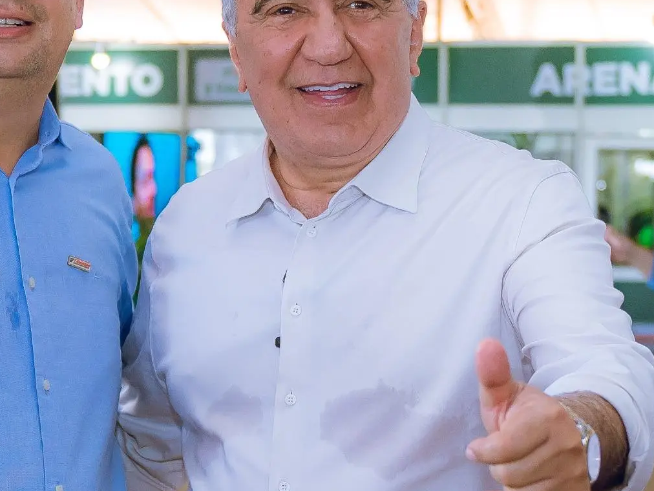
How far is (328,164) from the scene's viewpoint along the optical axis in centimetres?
182

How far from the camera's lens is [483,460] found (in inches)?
51.7

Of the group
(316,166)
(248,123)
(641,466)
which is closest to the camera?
(641,466)

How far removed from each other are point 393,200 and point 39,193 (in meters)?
0.46

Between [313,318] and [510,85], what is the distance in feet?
42.9

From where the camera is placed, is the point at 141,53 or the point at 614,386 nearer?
the point at 614,386

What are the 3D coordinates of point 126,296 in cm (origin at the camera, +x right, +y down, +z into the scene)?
(-27, 7, 204)

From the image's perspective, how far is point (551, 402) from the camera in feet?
4.50

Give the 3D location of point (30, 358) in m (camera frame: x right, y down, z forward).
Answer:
(-0.35, 0.13, 1.76)

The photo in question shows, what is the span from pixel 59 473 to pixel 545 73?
43.2 feet

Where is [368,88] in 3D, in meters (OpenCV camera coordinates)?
(0.05, -0.19, 1.81)

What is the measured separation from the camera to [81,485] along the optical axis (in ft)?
5.82

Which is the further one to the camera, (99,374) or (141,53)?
(141,53)

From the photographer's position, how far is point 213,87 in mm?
15083

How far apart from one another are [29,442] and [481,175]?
61 cm

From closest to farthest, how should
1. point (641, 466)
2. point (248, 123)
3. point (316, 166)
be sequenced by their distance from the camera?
point (641, 466) < point (316, 166) < point (248, 123)

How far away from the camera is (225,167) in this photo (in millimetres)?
1989

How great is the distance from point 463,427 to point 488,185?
28 cm

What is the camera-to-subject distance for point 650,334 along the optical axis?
14.2 meters

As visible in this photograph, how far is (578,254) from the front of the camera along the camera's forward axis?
171cm

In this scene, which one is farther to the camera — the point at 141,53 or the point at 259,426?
the point at 141,53

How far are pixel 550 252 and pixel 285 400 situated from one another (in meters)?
0.34

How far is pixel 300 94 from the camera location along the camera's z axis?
1.81 metres
